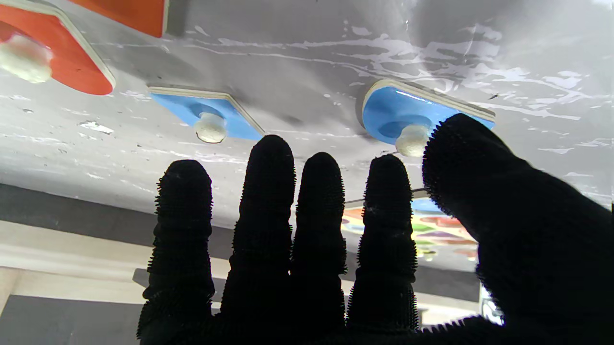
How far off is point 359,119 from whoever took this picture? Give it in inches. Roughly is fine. That's 4 in.
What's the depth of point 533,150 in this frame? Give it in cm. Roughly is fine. 11 cm, roughly.
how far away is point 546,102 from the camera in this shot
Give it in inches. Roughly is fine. Roughly 3 in from the viewpoint.
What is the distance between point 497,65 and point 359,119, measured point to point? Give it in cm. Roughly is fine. approx 5 cm
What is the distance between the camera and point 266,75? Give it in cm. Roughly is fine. I'd estimate 9 cm.
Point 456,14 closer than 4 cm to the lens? no
